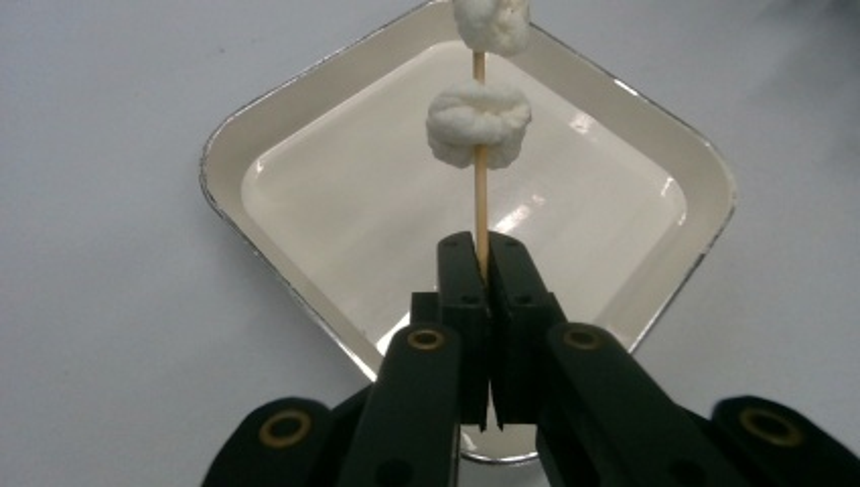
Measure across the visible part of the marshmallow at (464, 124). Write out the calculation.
Real size ≈ 2.2 cm
Edge pixels: (426, 124), (526, 124)
Size in the image = 526 − 426 = 100 px
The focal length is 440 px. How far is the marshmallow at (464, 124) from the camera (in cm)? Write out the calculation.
Depth = focal length × real size ÷ size in the image = 440 × 2.2 ÷ 100 = 9.7 cm
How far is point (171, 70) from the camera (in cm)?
18.8
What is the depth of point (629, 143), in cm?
18.6
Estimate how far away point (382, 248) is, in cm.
15.5
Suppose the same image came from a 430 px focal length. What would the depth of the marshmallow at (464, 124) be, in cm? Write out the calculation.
Depth = focal length × real size ÷ size in the image = 430 × 2.2 ÷ 100 = 9.5 cm
